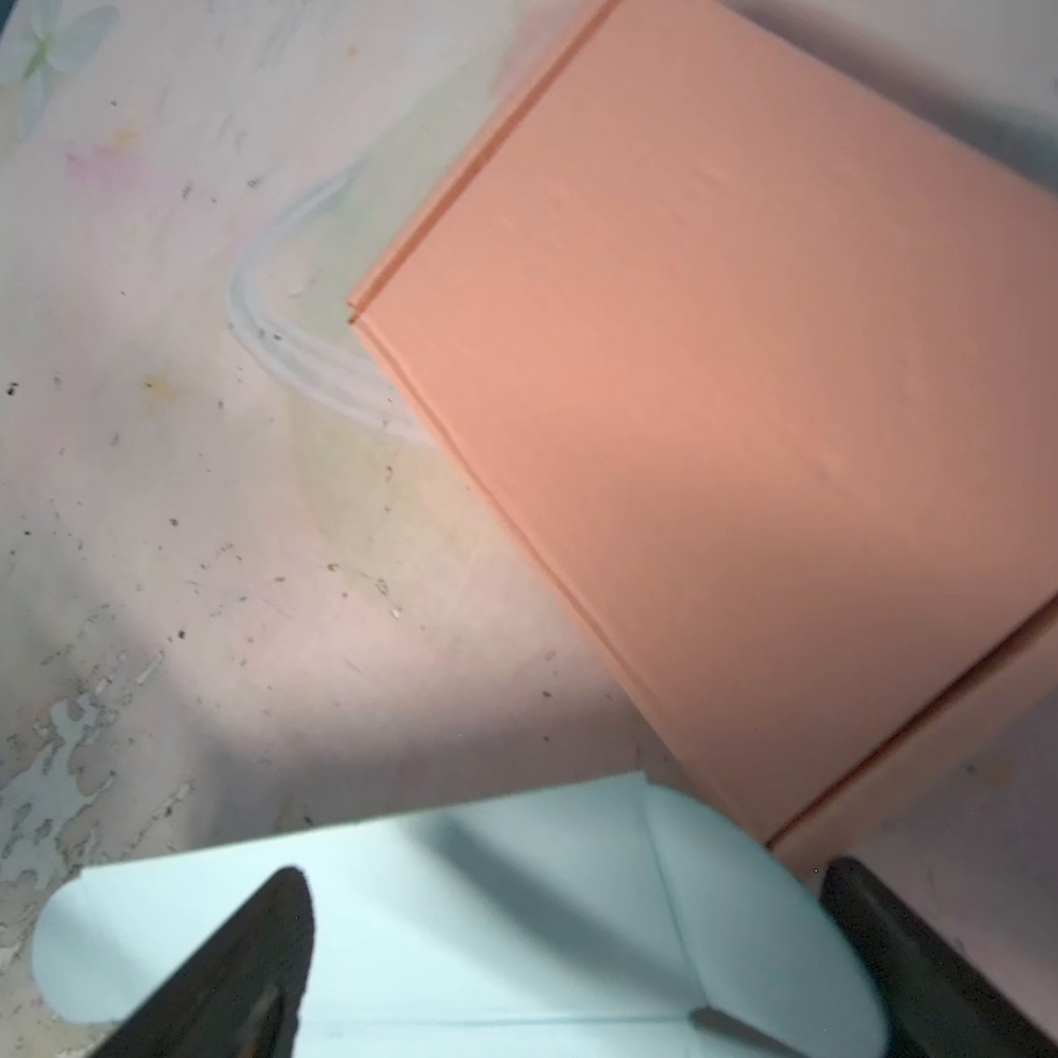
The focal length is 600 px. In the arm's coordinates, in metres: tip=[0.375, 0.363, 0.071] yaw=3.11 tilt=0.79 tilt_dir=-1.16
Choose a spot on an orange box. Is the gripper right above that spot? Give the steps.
Orange box: at (856, 428)
Where the gripper would land: (641, 828)
Offset right in the image ≈ 0.053 m
Offset up in the image ≈ 0.074 m
Image right, in the arm's axes = (cos(yaw), sin(yaw)) = (cos(3.11), sin(3.11)) = (-1.000, 0.032)
Image up, in the arm's axes = (-sin(yaw), cos(yaw)) = (-0.032, -1.000)
Move = offset right · image right + offset up · image up = 0.053 · (-1.000, 0.032) + 0.074 · (-0.032, -1.000) = (-0.055, -0.072) m
Goal = tip + move = (0.375, 0.363) + (-0.055, -0.072) = (0.320, 0.291) m
Length of the move = √((-0.055)² + (-0.072)²) = 0.091 m
Lined up (within 0.02 m)? 0.091 ≥ 0.02, so no
